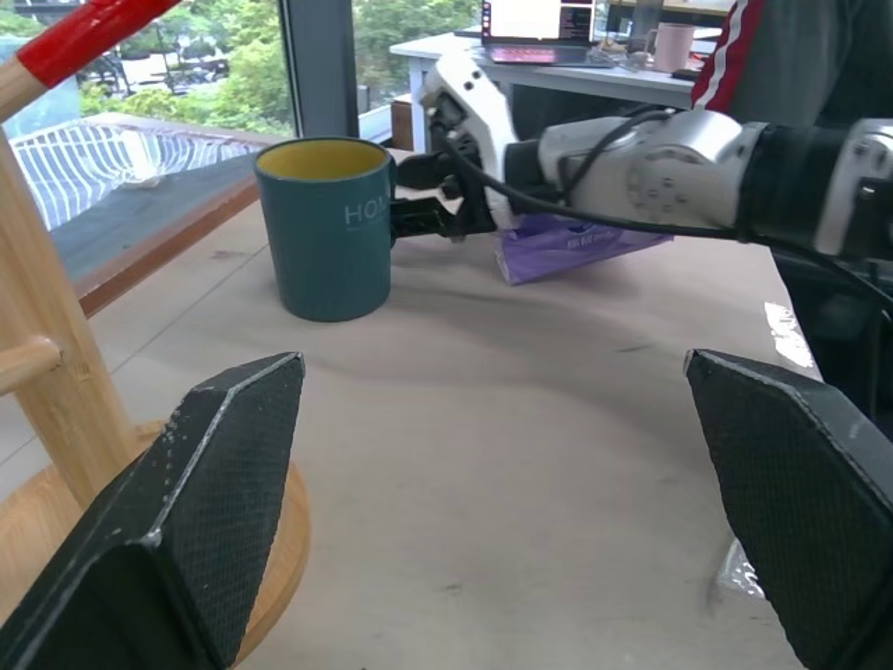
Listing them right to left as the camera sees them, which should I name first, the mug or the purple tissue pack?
the purple tissue pack
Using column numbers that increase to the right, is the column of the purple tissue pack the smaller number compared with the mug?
no
